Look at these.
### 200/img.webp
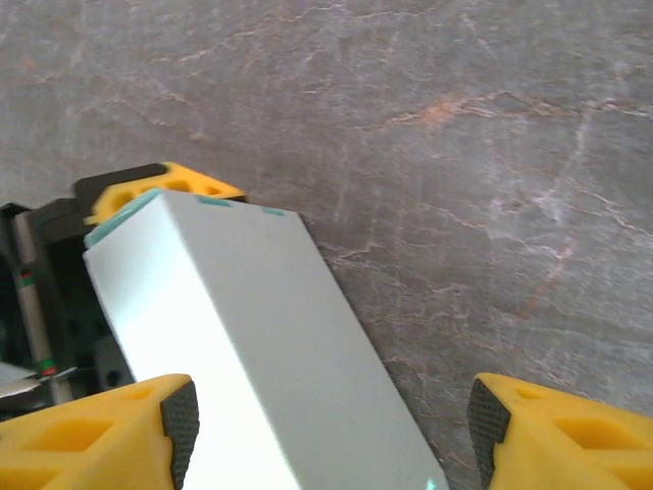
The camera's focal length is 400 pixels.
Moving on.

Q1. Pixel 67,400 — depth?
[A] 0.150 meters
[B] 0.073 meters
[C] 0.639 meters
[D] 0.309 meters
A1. A

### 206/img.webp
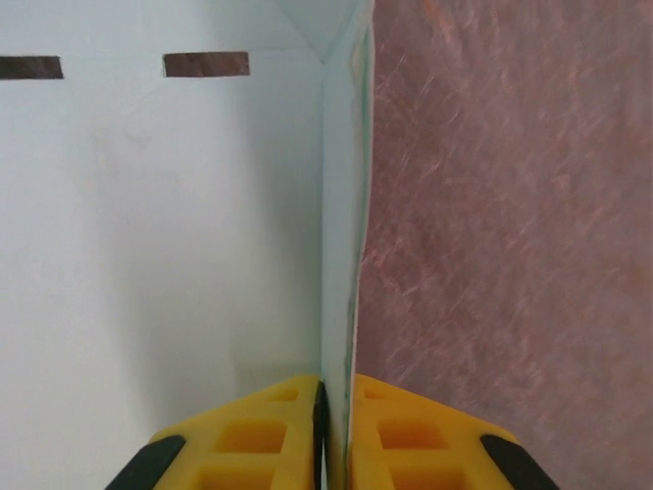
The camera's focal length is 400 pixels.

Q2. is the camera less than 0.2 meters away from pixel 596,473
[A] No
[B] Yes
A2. A

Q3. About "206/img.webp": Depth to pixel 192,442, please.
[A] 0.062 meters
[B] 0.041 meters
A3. A

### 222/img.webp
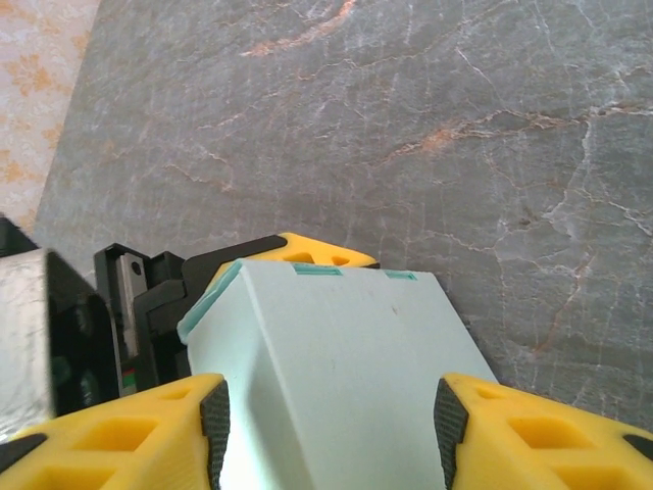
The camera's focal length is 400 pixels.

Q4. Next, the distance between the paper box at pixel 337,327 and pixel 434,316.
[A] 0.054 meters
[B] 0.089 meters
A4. A

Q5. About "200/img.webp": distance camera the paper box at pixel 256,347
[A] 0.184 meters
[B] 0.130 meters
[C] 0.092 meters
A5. B

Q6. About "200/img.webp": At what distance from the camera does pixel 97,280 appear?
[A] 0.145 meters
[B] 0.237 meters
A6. A

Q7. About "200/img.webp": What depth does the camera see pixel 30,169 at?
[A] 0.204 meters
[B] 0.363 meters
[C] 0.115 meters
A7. B

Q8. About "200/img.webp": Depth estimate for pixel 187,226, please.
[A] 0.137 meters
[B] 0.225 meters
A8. A

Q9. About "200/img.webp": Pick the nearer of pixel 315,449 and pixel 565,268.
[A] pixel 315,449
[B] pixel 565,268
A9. A

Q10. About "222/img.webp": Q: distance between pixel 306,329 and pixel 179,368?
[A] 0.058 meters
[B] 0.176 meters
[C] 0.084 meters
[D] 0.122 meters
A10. A

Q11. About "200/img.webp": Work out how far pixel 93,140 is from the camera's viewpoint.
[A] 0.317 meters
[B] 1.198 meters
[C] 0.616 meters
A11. A

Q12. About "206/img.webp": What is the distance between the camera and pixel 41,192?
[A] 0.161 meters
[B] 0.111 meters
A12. B

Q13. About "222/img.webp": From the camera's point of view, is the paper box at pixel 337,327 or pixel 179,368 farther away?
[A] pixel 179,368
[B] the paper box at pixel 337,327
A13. A

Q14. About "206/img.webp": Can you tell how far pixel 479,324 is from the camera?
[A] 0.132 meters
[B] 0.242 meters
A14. B

